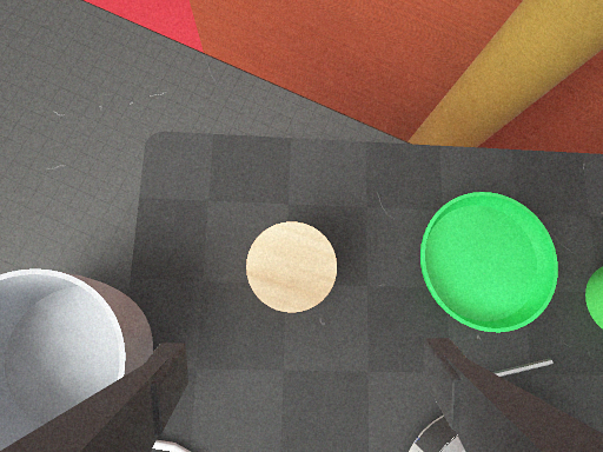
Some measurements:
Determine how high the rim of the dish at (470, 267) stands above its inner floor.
1.0cm

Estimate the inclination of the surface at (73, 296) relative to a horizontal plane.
0 deg

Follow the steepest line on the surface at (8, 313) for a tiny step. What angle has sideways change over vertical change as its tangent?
6 deg

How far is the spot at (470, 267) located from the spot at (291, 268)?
10.8cm

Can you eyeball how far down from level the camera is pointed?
78 deg

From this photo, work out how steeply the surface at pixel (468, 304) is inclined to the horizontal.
0 deg

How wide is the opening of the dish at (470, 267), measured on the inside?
7.4cm

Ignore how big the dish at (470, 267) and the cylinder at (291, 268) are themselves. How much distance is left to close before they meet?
5.0cm

